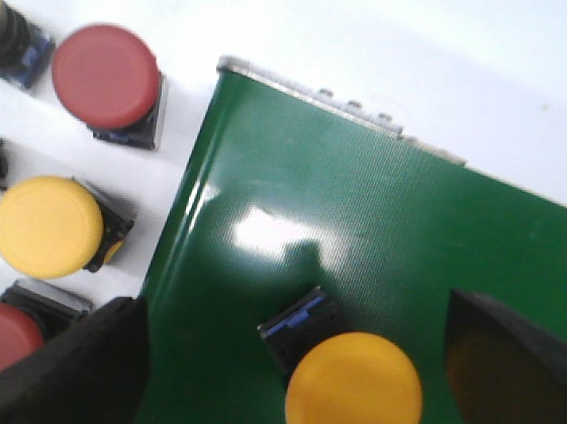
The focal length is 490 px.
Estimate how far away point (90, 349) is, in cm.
8.5
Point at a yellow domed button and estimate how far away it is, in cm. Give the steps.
Pixel: (49, 225)
Endpoints: (26, 274), (85, 186)
Apparent size = √((85 - 26)² + (274 - 186)²) = 106 px
True size ≈ 3.9 cm
Depth = focal length · true size / apparent size = 490 · 3.9 / 106 = 18.0 cm
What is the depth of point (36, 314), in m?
0.218
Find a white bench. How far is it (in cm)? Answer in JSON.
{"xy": [457, 65], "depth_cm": 28.8}
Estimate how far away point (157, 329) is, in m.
0.198
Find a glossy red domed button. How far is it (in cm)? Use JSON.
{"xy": [106, 75], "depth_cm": 18.7}
